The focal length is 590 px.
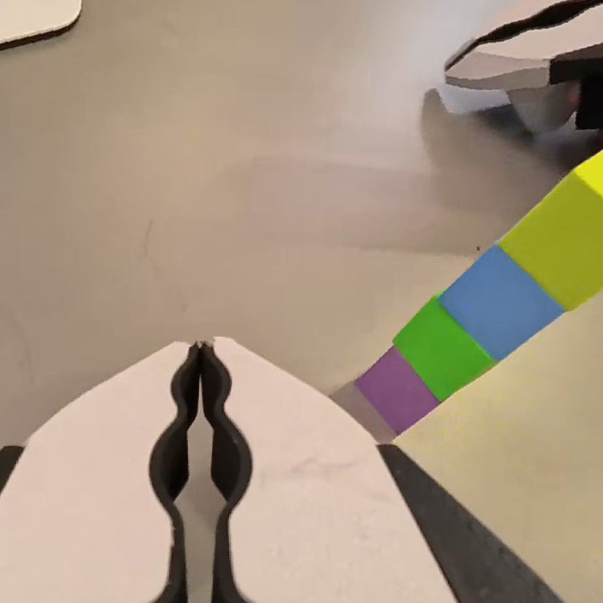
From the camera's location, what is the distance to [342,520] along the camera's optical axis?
7.9 centimetres

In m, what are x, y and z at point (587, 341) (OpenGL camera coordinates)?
(0.125, -0.023, -0.294)

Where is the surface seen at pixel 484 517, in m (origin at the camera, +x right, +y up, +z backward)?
(0.061, -0.077, -0.207)

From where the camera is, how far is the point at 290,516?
0.258 ft

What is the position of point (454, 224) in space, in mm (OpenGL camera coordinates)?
(68, 32, -306)

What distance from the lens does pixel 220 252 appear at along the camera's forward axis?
0.759 feet

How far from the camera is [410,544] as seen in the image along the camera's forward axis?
7.7 centimetres

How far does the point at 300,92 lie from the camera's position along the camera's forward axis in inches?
12.66

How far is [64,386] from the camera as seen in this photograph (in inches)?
6.67

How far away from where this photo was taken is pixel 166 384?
4.13 inches

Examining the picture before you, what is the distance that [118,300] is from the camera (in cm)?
19.8

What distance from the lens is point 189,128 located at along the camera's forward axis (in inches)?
10.59
